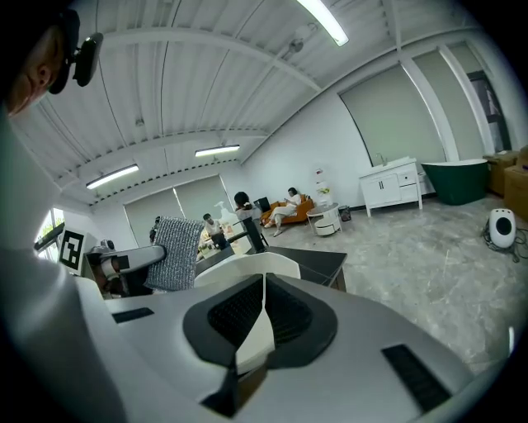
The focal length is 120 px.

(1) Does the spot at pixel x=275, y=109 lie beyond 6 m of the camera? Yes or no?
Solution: No.
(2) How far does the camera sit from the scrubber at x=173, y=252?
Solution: Around 0.17 m.
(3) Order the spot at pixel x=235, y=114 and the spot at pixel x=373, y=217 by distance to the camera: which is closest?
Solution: The spot at pixel x=373, y=217.
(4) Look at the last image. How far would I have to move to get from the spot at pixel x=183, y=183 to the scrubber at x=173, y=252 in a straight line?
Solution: Around 4.56 m.
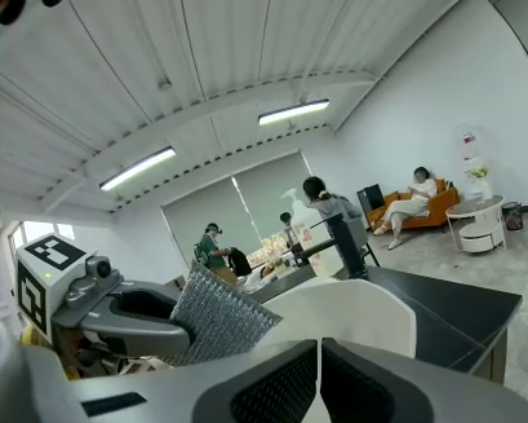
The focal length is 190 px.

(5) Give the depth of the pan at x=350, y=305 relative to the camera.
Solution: Around 0.24 m.
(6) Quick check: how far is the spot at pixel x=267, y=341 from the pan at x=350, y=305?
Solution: Around 0.16 m.
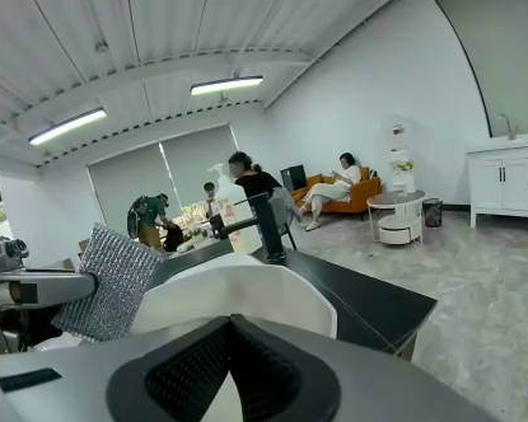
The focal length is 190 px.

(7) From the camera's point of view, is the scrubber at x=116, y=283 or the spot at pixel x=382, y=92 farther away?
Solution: The spot at pixel x=382, y=92.
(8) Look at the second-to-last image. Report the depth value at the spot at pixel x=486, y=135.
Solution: Around 1.38 m.
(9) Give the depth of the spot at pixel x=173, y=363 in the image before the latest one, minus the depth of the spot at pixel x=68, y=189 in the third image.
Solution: -2.69 m.
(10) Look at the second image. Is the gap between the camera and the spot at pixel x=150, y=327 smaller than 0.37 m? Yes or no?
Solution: Yes.
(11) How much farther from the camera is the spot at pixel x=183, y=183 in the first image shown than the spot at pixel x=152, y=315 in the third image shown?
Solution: 3.50 m.
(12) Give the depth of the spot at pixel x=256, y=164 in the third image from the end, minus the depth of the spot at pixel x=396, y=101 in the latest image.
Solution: 2.12 m.
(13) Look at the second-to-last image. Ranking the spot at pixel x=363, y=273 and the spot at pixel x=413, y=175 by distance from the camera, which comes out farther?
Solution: The spot at pixel x=413, y=175.
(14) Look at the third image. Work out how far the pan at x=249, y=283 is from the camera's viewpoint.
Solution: Around 0.29 m.
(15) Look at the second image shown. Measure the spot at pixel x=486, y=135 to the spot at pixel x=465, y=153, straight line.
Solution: Around 0.38 m.
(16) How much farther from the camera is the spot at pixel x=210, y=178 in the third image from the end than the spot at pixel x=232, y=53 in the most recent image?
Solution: 2.01 m.
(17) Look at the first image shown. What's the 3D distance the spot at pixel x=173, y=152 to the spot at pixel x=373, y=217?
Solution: Around 4.55 m.
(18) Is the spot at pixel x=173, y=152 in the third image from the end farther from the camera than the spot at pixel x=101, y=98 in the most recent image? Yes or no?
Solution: Yes.
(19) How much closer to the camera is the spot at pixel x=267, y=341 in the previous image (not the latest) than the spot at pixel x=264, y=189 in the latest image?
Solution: 1.38 m.
